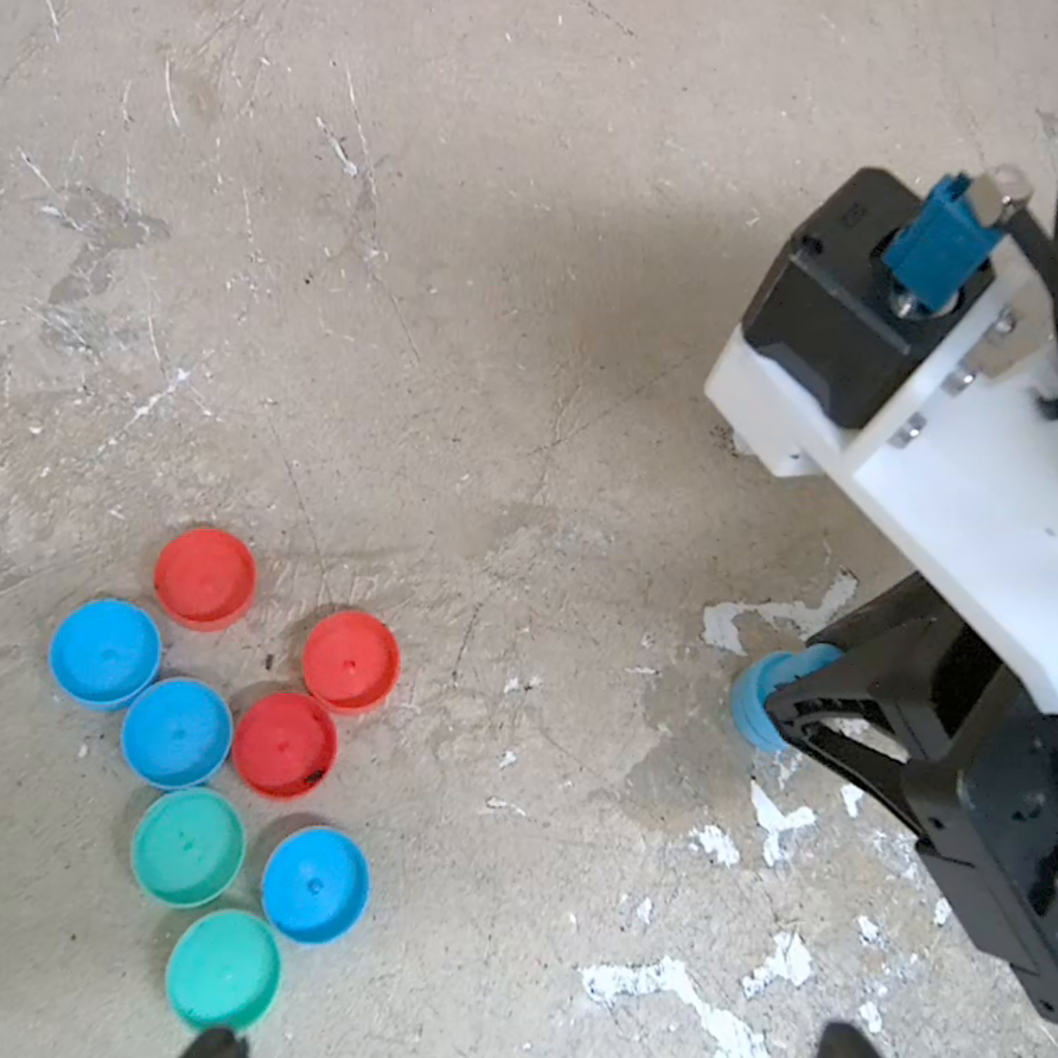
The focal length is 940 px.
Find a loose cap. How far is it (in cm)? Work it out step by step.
Location: (213, 741)
Edges: (139, 694), (215, 770)
Size in the image = sqrt((215 - 139)**2 + (770 - 694)**2) = 107 px
Physical size ~ 2.6 cm
Depth = focal length * physical size / size in the image = 940 * 2.6 / 107 = 22.8 cm
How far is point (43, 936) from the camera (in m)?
0.220
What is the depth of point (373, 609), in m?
0.270
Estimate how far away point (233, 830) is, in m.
0.234
